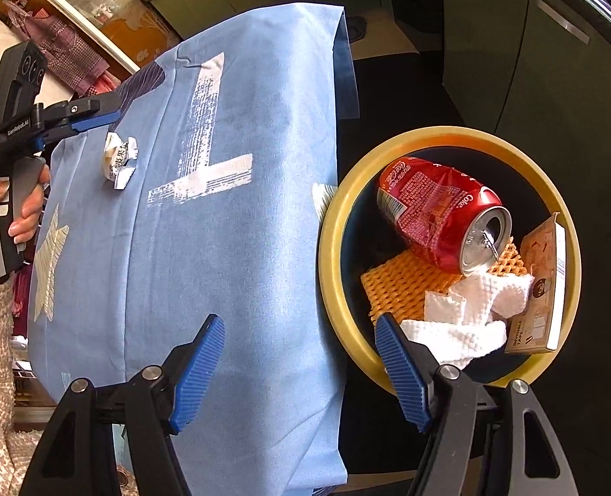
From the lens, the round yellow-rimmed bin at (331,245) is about 0.20 m away.
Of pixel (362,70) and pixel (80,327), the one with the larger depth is pixel (362,70).
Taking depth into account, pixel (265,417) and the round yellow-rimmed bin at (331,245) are 0.13 m apart.
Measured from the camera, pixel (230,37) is 0.25 m away.
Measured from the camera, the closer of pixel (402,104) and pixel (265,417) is pixel (265,417).
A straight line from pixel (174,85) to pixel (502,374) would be 0.46 m long.
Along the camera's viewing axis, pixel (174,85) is 0.27 m out.
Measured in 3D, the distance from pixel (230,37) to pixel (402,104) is 0.89 m.
